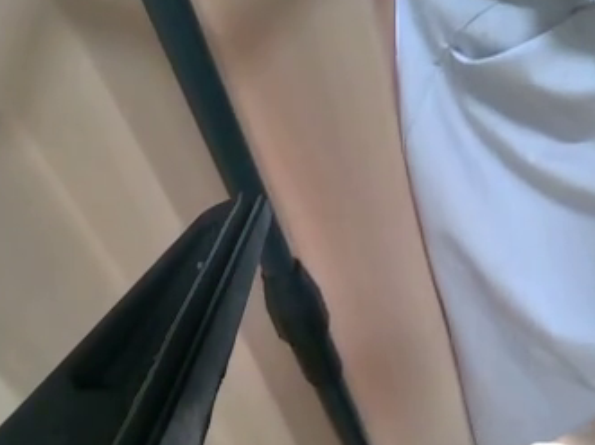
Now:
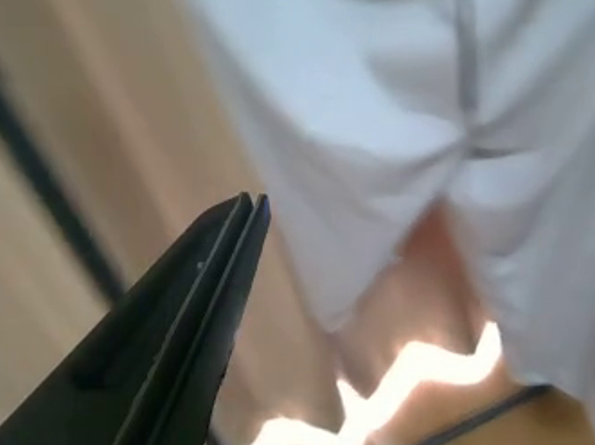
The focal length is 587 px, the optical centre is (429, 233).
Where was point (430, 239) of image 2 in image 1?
hidden
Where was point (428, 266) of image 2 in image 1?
hidden
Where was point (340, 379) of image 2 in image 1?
out of view
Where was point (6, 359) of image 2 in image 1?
out of view
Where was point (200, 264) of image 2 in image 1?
on the gripper
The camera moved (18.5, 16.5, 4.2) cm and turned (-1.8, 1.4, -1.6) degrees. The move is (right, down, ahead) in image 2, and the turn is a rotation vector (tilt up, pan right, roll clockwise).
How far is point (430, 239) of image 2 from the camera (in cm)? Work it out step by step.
In image 1: hidden, so can't triangulate
Depth by eye ≈ 79.7 cm
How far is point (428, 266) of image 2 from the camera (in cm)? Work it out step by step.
In image 1: hidden, so can't triangulate
Depth by eye ≈ 82.7 cm
